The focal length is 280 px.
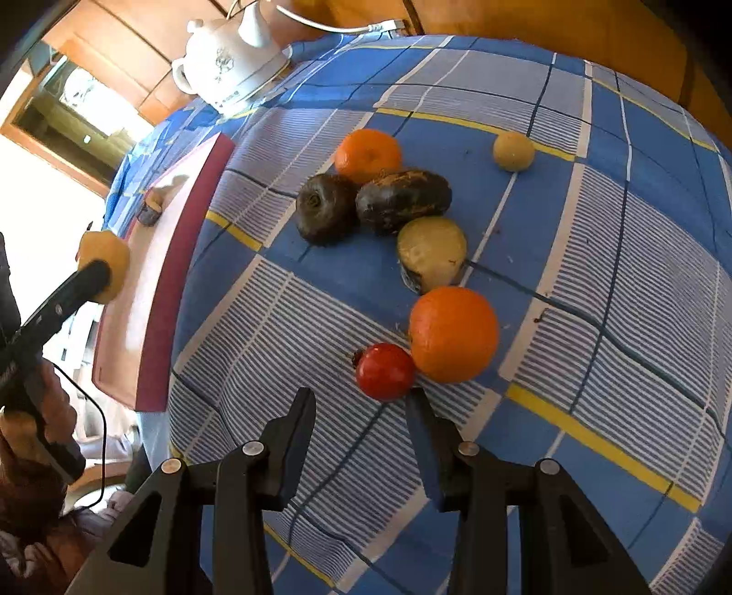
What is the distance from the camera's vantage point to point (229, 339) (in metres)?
0.177

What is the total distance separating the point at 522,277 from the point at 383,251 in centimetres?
7.8

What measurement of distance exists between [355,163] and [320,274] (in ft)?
0.232

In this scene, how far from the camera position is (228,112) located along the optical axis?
1.074ft

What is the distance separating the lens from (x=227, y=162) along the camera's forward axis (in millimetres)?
234

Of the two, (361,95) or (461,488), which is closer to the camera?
(461,488)

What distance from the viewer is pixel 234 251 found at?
0.639 ft

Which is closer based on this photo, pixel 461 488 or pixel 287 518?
pixel 461 488

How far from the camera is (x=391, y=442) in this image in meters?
0.124

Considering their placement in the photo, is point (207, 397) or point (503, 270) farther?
point (207, 397)

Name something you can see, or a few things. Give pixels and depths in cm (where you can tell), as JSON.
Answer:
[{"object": "dimpled orange", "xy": [453, 334], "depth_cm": 9.8}, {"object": "wedge", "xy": [116, 256]}, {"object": "board", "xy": [183, 256], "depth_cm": 20.9}, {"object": "small tan ball", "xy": [514, 151], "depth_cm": 12.7}, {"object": "glossy red fruit", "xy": [385, 372], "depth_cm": 11.4}]

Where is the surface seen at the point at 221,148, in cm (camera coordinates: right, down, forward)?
(-15.2, -18.8, 23.9)

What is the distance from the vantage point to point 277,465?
72mm

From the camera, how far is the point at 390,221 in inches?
5.07

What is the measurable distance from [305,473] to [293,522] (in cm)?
3.0

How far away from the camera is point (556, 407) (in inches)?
3.90

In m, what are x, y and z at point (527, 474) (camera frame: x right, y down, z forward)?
(0.050, 0.047, 0.064)

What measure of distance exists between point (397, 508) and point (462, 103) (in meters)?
0.277
